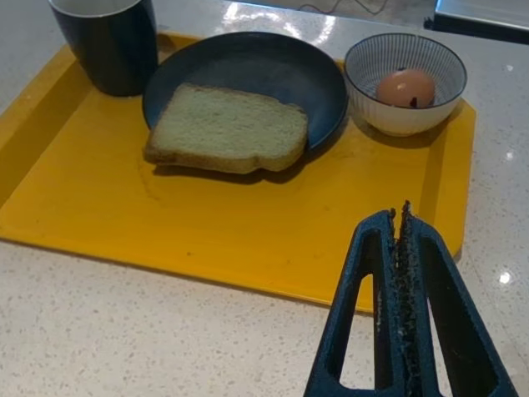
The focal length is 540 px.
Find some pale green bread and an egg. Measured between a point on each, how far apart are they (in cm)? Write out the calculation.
Pale green bread: pixel (227, 130), depth ~ 48.1 cm
Egg: pixel (405, 88), depth ~ 51.1 cm
Gap across the image ~ 17.1 cm
Depth gap = 51.1 - 48.1 = 3.0 cm
Total distance = sqrt(gap across the image**2 + depth gap**2) = sqrt(17.1**2 + 3.0**2) = 17.4 cm
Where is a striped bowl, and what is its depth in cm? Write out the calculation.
Location: (386, 53)
Edges: (349, 95), (465, 68)
Size in pixels = sqrt((465 - 349)**2 + (95 - 68)**2) = 119 px
Physical size ~ 11.5 cm
Depth = focal length * physical size / size in pixels = 540 * 11.5 / 119 = 52.2 cm
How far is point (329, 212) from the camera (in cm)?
47.2
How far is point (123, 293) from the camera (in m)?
0.419
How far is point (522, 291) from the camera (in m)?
0.434
